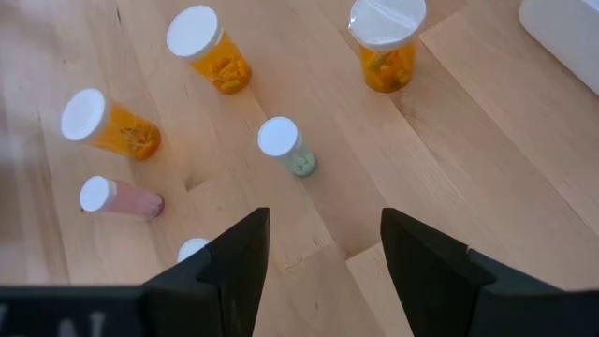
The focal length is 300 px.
Suppose the round white cap @ [86, 111] gets bumped rightward in the photo. Does that move it toward the centre? yes
Hooking the round white cap @ [86, 111] and towing it leftward across the picture would take it which way, away from the centre or toward the centre? away from the centre
